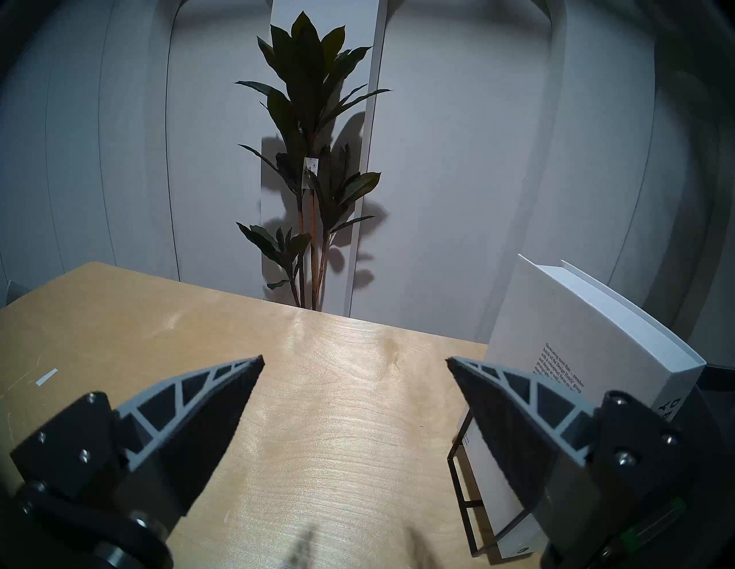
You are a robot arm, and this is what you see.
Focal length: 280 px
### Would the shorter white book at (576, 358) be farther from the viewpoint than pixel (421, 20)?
nope

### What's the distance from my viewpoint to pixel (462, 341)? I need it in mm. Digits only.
543

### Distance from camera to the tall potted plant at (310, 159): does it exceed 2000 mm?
nope

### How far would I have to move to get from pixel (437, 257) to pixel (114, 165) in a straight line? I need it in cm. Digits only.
206.1

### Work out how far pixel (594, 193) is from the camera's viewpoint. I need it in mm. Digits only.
1077

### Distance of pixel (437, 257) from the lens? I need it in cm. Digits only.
152.8

